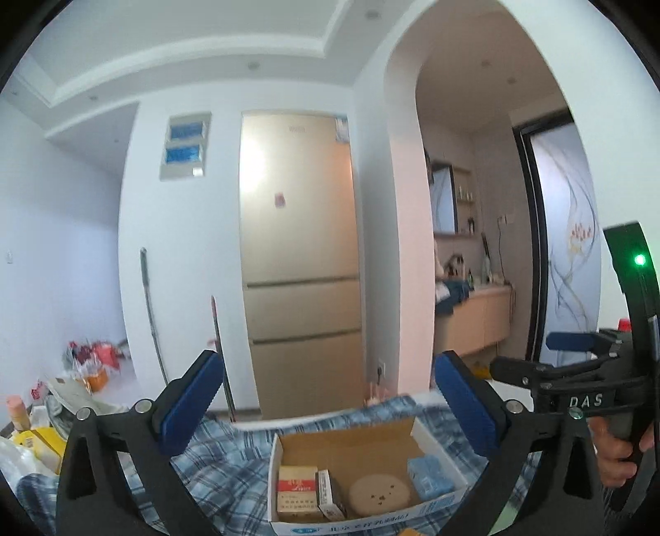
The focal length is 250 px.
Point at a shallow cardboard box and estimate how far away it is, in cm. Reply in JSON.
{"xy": [356, 453], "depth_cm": 34.2}
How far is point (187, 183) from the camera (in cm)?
136.8
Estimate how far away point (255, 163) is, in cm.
100.4
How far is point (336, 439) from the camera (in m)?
0.359
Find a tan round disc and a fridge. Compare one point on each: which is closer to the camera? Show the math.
Tan round disc: pixel (374, 494), depth ≈ 23.5 cm
Fridge: pixel (299, 229), depth ≈ 107.3 cm
Compare the depths: 23.5 < 107.3
Closer to the camera: tan round disc
